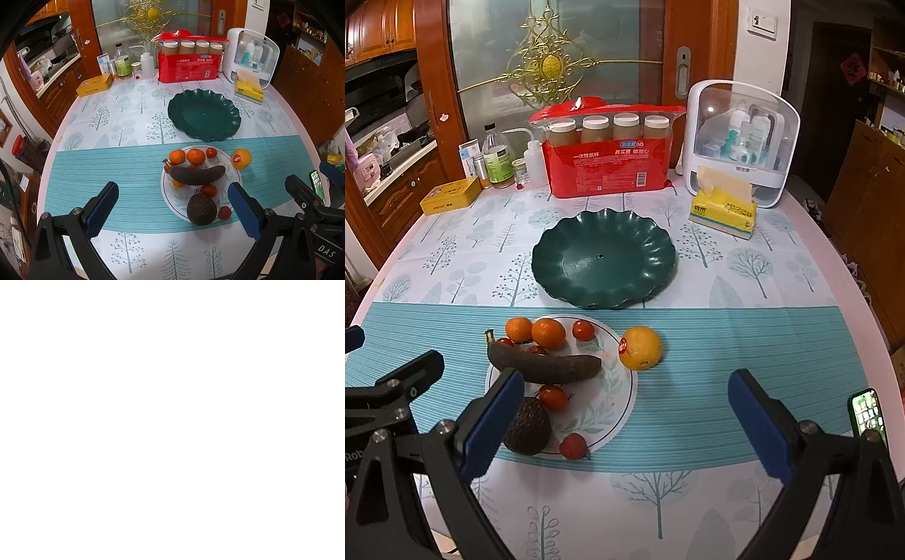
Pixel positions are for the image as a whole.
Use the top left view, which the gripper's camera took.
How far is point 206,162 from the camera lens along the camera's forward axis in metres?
0.336

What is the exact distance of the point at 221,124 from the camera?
1.310 feet

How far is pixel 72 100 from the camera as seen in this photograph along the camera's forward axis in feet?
4.250

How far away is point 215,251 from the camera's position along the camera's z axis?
0.690ft

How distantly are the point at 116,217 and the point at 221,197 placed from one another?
0.826 ft

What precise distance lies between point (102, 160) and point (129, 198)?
5.45 inches

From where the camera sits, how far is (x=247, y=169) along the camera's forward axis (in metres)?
0.318

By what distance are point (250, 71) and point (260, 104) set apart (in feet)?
0.530

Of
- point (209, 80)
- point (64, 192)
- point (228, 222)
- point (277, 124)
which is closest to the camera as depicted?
point (228, 222)

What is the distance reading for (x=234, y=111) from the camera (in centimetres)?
41.3

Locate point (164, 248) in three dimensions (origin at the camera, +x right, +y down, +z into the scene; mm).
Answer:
(-15, 219, 221)

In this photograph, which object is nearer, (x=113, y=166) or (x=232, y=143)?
(x=113, y=166)

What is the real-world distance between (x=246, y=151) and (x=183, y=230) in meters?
0.238

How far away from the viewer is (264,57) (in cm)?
42.1

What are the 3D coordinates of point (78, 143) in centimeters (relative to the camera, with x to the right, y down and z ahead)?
(-31.8, -0.8, 37.5)

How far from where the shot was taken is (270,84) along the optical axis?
0.605 metres

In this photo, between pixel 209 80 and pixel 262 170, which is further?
pixel 209 80
